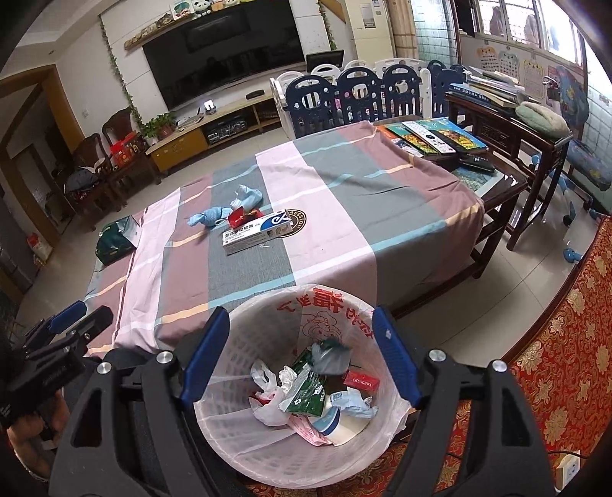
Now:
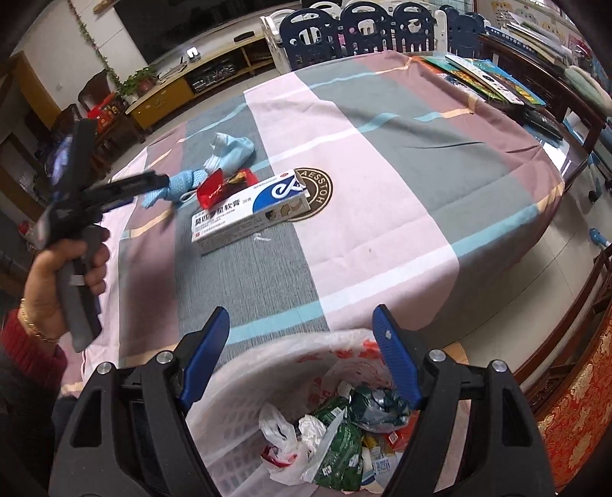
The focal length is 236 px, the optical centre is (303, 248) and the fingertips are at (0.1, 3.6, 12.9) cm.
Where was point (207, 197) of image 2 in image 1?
[234, 221]
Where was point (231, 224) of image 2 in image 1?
[247, 237]
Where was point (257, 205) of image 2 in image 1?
[263, 227]
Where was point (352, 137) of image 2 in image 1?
[322, 191]
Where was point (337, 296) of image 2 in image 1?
[302, 271]
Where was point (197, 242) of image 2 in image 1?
[226, 246]
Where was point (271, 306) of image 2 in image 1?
[267, 277]
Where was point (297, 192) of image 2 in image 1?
[285, 221]
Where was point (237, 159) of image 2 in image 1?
[251, 202]
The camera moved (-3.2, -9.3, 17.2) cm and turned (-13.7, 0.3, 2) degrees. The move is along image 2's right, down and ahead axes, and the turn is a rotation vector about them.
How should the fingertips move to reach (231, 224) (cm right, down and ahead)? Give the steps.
Same point in image 1: (247, 237)
Lens distortion: small
With the camera's turn undone = (247, 237) rotated by (13.7, -0.3, -2) degrees = (242, 181)
Parallax in y = 181 − 224 = -43 px
Pixels from centre = 181 − 248 = -67 px
Depth = (focal length × move down − pixels from centre × move ahead) ÷ parallax = (236 × (-9.3) − (-67) × 17.2) ÷ (-43) = (-2194.8 − (-1152.4)) ÷ (-43) = -1042.4 ÷ (-43) = 24.2 cm
Right of the camera ≈ -7.6 cm
Down from the camera ≈ -2.5 cm
From the fingertips = (right, down, depth) − fingertips = (-7.6, -2.5, 24.2) − (0.1, 3.6, 12.9) = (-7.7, -6.1, 11.3) cm
Would closing now pinch that exact spot? no
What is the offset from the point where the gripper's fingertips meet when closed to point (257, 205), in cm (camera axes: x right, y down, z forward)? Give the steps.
Same point in image 1: (263, 227)
Lens distortion: small
With the camera's turn undone = (263, 227) rotated by (13.7, -0.3, -2) degrees = (258, 169)
Parallax in y = 169 − 205 = -36 px
Pixels from centre = 169 − 248 = -79 px
Depth = (focal length × move down − pixels from centre × move ahead) ÷ parallax = (236 × (-9.3) − (-79) × 17.2) ÷ (-36) = (-2194.8 − (-1358.8)) ÷ (-36) = -836 ÷ (-36) = 23.2 cm
Right of the camera = (x − centre x) × depth ÷ focal length = (257 − 303) × 23.2 ÷ 236 = -4.5 cm
Down from the camera = (y − centre y) × depth ÷ focal length = (205 − 248) × 23.2 ÷ 236 = -4.2 cm
From the fingertips = (right, down, depth) − fingertips = (-4.5, -4.2, 23.2) − (0.1, 3.6, 12.9) = (-4.6, -7.8, 10.3) cm
Would closing now pinch that exact spot? no
